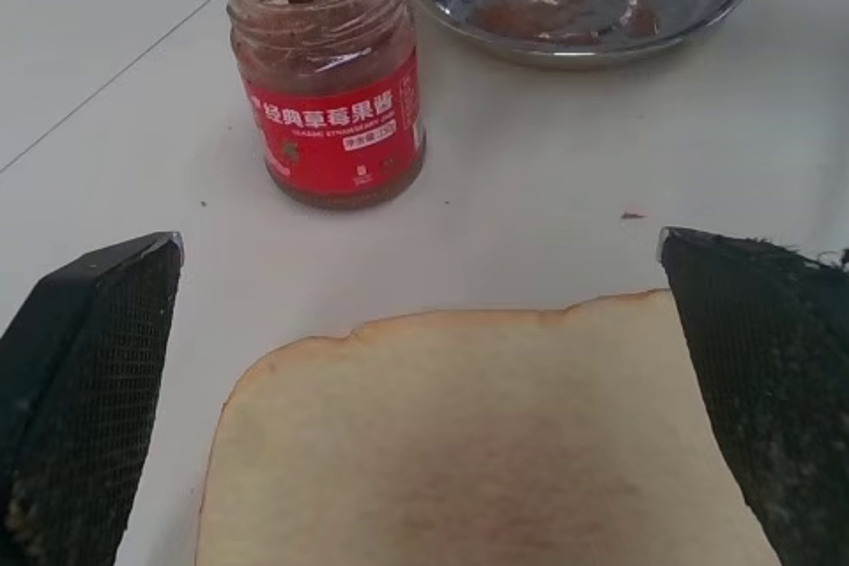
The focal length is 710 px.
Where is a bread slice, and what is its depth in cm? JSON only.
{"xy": [467, 460], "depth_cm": 16.2}
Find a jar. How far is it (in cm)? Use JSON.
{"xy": [326, 64], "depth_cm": 19.3}
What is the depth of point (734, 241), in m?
0.09
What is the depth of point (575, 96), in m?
0.27
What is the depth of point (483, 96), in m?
0.27
